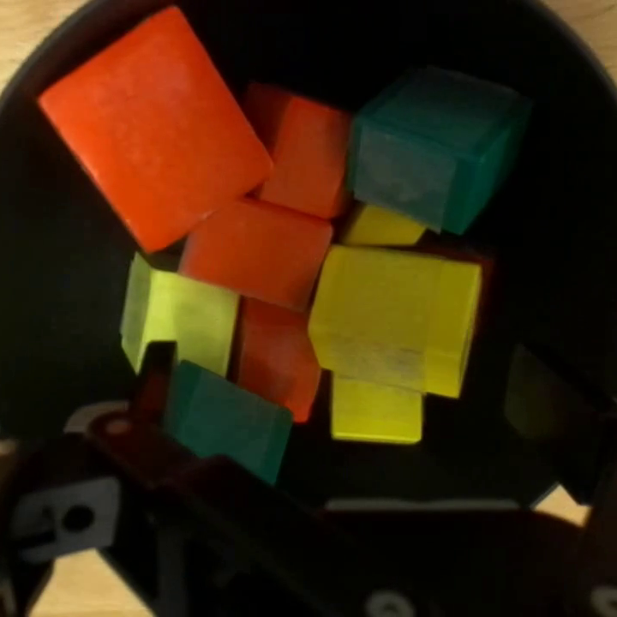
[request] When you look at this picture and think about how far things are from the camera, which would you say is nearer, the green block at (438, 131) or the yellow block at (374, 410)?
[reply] The green block.
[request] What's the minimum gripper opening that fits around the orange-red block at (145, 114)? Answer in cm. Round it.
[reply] Approx. 4 cm.
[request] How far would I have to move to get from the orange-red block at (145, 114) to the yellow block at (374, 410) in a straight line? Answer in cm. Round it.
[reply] Approx. 11 cm.
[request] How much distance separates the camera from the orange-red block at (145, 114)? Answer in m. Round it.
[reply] Approx. 0.15 m.
